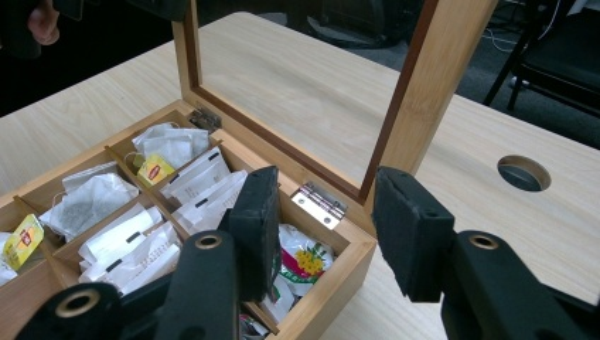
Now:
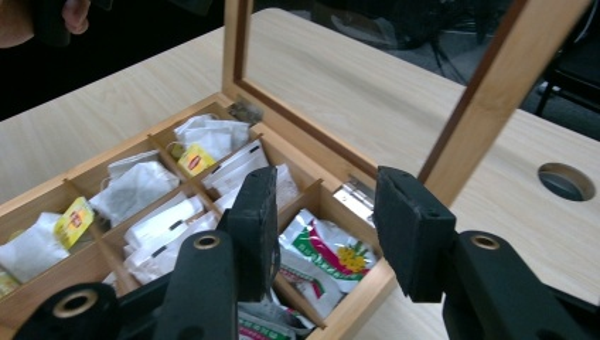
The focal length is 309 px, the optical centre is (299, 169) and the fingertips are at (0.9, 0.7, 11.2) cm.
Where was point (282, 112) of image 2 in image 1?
[239, 118]
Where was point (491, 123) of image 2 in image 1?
[421, 127]
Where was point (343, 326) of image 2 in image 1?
[295, 330]
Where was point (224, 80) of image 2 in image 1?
[182, 87]
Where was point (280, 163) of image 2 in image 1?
[240, 169]
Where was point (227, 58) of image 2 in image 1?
[181, 66]
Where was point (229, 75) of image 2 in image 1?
[187, 83]
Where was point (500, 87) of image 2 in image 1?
[423, 91]
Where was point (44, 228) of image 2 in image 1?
out of view
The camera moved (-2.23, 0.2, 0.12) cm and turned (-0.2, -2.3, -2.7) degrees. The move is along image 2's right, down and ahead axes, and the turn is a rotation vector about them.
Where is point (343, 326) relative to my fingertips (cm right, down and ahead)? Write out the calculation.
Same point in image 1: (295, 330)
Lens distortion: small
With the camera's turn undone = (295, 330) rotated by (0.2, 2.3, 2.7) degrees = (300, 329)
Disparity in x = 300 - 343 = -43 px
Pixels from centre = 300 - 299 = 1 px
Depth = (focal length × move right - pixels from centre × move ahead) / disparity = (309 × (-2.23) - 1 × 0.12) / (-43) = (-689.07 - 0.12) / (-43) = -689.19 / (-43) = 16.0 cm
Right of the camera = (x - centre x) × depth / focal length = (343 - 299) × 16.0 / 309 = 2.3 cm
Down from the camera = (y - centre y) × depth / focal length = (326 - 169) × 16.0 / 309 = 8.1 cm
Offset = (right, down, depth) - fingertips = (2.3, 8.1, 16.0) - (0.9, 0.7, 11.2) = (1.4, 7.4, 4.8) cm
Would the fingertips close on that exact spot? no
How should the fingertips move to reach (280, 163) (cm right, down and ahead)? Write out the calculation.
Same point in image 1: (240, 169)
Lens distortion: small
With the camera's turn undone = (240, 169) rotated by (0.2, 2.3, 2.7) degrees = (253, 165)
Disparity in x = 253 - 280 = -27 px
Pixels from centre = 253 - 299 = -46 px
Depth = (focal length × move right - pixels from centre × move ahead) / disparity = (309 × (-2.23) - (-46) × 0.12) / (-27) = (-689.07 - (-5.52)) / (-27) = -683.55 / (-27) = 25.3 cm
Right of the camera = (x - centre x) × depth / focal length = (280 - 299) × 25.3 / 309 = -1.6 cm
Down from the camera = (y - centre y) × depth / focal length = (163 - 169) × 25.3 / 309 = -0.5 cm
Offset = (right, down, depth) - fingertips = (-1.6, -0.5, 25.3) - (0.9, 0.7, 11.2) = (-2.5, -1.2, 14.1) cm
Would the fingertips close on that exact spot? no
